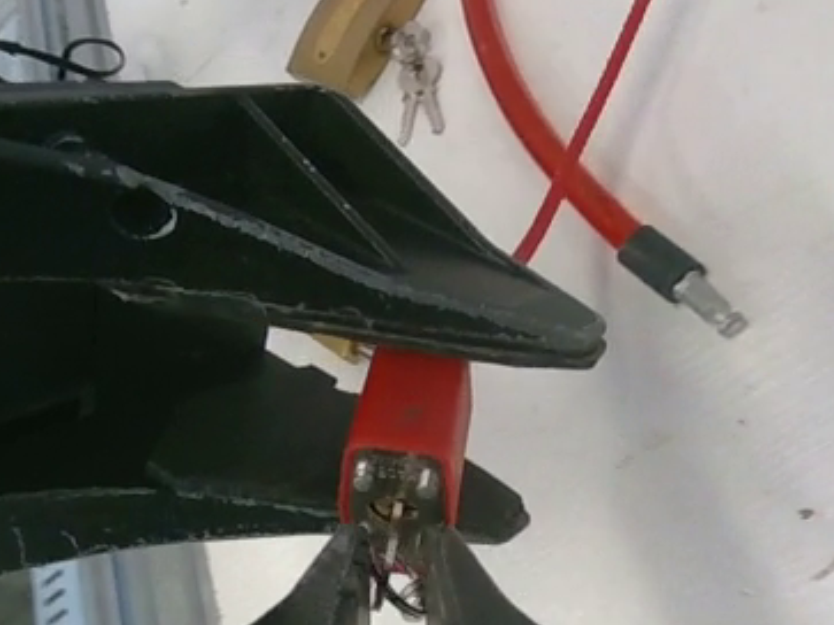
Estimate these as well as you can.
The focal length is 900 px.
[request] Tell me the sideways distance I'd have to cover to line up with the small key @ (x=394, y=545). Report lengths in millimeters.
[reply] Estimate: 1 mm to the left.
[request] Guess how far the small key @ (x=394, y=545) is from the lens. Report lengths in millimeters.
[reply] 152 mm from the camera.
